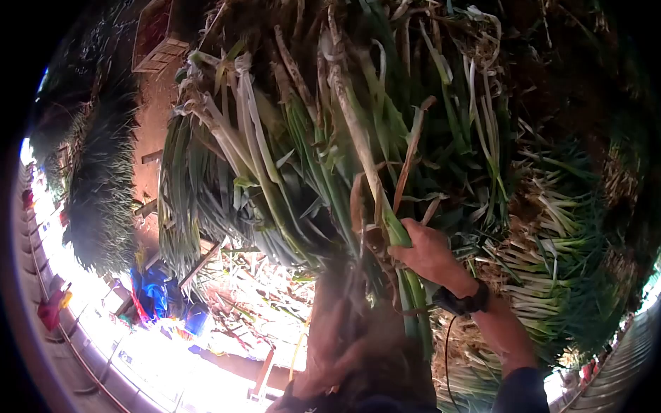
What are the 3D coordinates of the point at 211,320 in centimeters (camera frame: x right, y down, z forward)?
(-116.6, 107.6, 164.4)

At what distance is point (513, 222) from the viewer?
802 millimetres

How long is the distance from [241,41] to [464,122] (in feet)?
2.178

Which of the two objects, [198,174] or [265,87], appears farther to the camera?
[198,174]

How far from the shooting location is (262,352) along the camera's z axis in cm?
184.5

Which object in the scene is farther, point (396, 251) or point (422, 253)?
point (396, 251)

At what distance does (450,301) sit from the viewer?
11.99 inches

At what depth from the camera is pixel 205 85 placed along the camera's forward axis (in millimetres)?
463

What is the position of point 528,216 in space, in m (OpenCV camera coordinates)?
(0.986, 0.044, 0.749)

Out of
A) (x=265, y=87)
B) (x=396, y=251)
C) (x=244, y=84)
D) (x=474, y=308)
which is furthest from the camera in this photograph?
(x=265, y=87)

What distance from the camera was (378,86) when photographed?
1.531 ft

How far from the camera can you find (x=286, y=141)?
525 mm

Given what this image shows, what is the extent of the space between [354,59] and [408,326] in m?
0.656

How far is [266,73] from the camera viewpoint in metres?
0.495

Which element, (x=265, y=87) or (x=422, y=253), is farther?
(x=265, y=87)

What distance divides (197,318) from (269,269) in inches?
41.70

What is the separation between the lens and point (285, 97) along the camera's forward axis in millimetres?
488

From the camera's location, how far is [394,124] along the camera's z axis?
478 millimetres

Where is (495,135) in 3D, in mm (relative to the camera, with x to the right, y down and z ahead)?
(549, -247, 548)

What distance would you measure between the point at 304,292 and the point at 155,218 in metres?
1.348

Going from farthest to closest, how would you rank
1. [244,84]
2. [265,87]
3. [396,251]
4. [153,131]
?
1. [153,131]
2. [265,87]
3. [244,84]
4. [396,251]

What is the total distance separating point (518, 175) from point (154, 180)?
2.366 metres

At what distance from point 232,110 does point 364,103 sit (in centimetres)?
34.8
